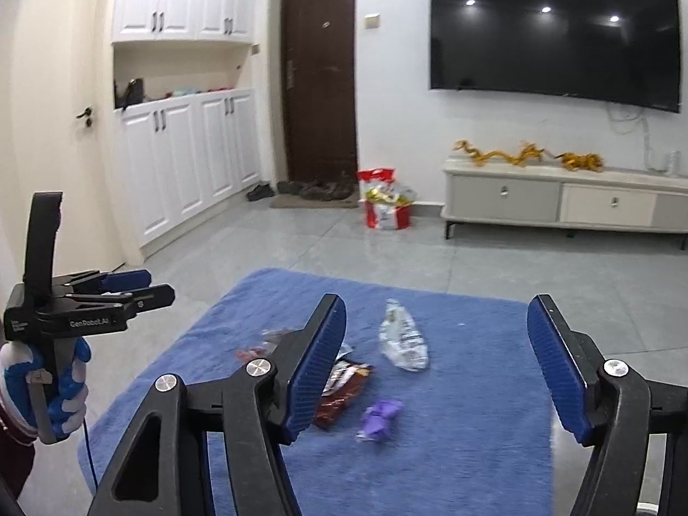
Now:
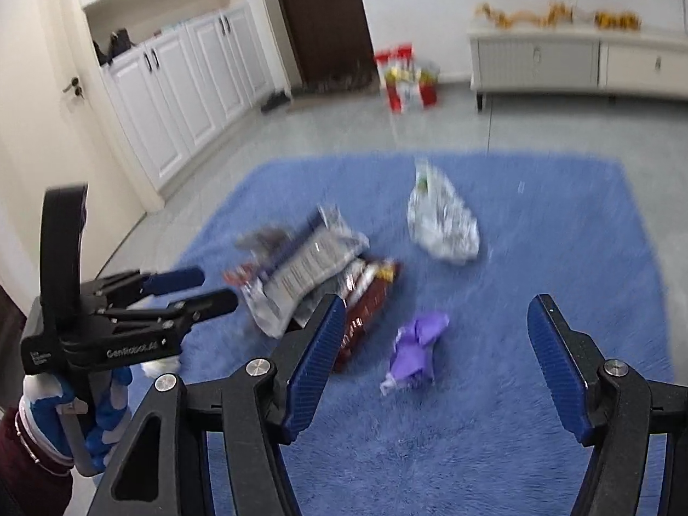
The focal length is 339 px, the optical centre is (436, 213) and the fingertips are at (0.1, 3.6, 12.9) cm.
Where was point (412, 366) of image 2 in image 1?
[377, 427]
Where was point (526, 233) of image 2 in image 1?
[462, 355]
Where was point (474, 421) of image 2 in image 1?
[413, 466]
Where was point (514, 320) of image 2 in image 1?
[444, 411]
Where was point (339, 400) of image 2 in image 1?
[322, 445]
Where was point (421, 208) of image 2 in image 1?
[389, 332]
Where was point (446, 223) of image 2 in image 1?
[405, 344]
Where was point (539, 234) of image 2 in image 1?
[471, 357]
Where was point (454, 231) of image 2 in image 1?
[410, 350]
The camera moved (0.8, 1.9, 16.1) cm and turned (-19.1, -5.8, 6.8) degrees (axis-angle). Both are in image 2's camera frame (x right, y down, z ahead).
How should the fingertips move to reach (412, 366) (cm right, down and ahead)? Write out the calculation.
Same point in image 1: (377, 427)
Lens distortion: too large to triangulate
Depth by eye ≈ 21.2 cm
Right of the camera ≈ -1.6 cm
Down from the camera ≈ 10.4 cm
From the fingertips = (right, down, depth) - fingertips = (-1.6, 10.4, 21.2) - (0.1, 3.6, 12.9) = (-1.7, 6.8, 8.3) cm
Between the fingers? no
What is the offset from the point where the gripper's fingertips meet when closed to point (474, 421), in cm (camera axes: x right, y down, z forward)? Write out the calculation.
Same point in image 1: (413, 466)
Lens distortion: too large to triangulate
Depth by eye ≈ 20.4 cm
Right of the camera ≈ 2.7 cm
Down from the camera ≈ 14.6 cm
From the fingertips = (right, down, depth) - fingertips = (2.7, 14.6, 20.4) - (0.1, 3.6, 12.9) = (2.6, 11.0, 7.5) cm
Between the fingers? no
